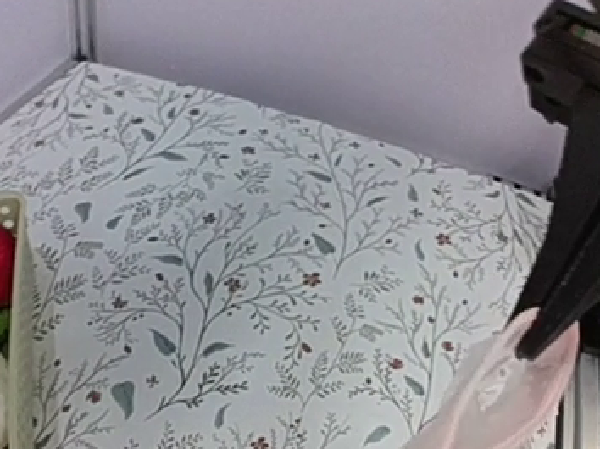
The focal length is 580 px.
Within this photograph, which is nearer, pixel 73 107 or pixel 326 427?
pixel 326 427

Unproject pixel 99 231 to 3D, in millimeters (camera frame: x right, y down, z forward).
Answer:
(-201, 5, 557)

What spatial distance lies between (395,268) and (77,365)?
31.7cm

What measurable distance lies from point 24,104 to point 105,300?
38.3 cm

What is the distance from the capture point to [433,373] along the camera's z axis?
48.4cm

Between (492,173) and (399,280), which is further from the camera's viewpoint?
(492,173)

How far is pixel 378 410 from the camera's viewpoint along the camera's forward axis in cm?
45.2

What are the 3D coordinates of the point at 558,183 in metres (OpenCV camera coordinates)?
(0.075, -0.013, 0.157)

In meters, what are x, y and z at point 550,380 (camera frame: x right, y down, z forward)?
(0.080, 0.049, 0.169)

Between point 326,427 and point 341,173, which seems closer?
point 326,427

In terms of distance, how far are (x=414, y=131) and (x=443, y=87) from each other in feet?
0.261

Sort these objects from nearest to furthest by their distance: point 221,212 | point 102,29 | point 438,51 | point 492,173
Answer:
point 221,212
point 438,51
point 492,173
point 102,29

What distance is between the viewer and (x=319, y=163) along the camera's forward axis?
682 millimetres

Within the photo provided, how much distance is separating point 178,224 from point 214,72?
1.081 ft

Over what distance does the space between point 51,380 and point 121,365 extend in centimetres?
6.0

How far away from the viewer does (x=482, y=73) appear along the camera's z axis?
689mm

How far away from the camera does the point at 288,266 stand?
1.825ft

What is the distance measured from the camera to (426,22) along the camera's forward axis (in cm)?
67.4

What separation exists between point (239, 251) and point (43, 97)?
1.272 ft

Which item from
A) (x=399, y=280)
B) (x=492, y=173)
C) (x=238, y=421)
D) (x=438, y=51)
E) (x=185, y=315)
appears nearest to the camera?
(x=238, y=421)

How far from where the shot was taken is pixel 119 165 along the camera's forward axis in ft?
2.080

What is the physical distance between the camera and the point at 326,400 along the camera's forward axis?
454 millimetres

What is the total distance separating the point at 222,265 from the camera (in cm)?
54.7
